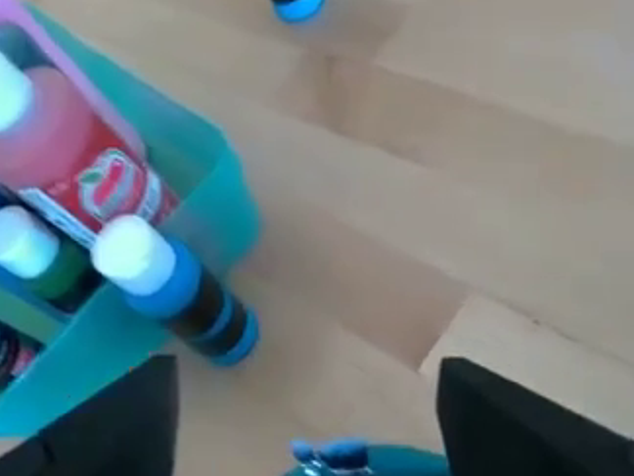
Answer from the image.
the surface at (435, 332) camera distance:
29 centimetres.
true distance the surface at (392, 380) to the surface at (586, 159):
14 centimetres.
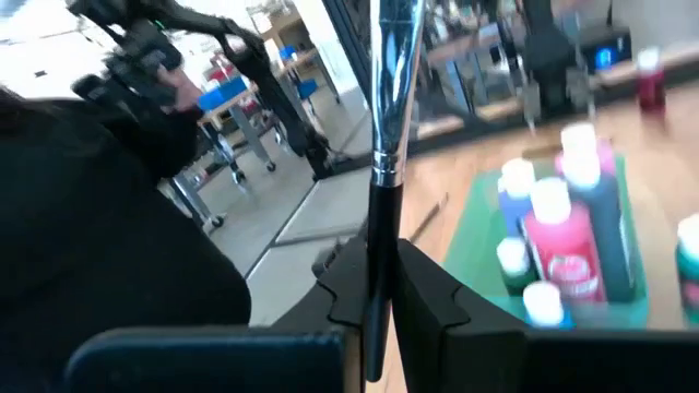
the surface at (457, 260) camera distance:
43 centimetres.
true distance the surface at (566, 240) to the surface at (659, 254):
18 centimetres.
